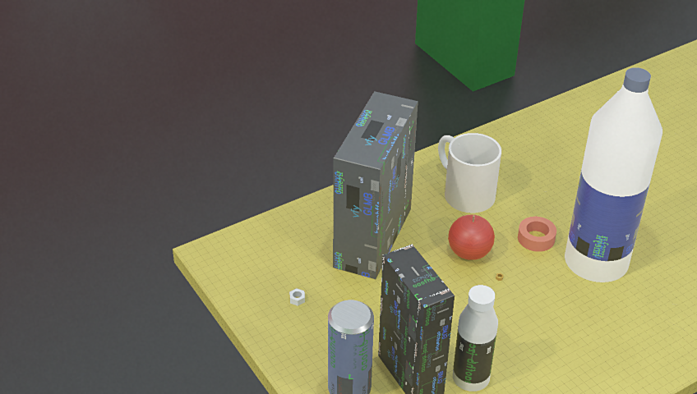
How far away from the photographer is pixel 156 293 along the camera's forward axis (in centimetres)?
240.4

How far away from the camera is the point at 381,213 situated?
4.702ft

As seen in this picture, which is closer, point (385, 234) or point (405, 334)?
point (405, 334)

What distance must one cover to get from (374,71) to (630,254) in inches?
64.72

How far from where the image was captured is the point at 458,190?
5.190 feet

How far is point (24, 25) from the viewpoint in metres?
3.198

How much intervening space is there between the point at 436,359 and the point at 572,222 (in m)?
0.317

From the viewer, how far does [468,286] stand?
1.489 m

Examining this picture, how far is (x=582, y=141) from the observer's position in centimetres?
172.8

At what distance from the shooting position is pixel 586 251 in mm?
1473

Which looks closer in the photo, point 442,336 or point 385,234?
point 442,336

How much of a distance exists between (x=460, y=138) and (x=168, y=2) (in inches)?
75.36

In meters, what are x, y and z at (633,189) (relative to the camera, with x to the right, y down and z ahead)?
(0.358, -0.010, 1.390)

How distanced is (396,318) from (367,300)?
17.2cm

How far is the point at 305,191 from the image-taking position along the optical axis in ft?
8.737

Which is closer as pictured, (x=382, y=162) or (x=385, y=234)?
(x=382, y=162)

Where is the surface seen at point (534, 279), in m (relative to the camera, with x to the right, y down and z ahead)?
(0.253, 0.112, 1.500)
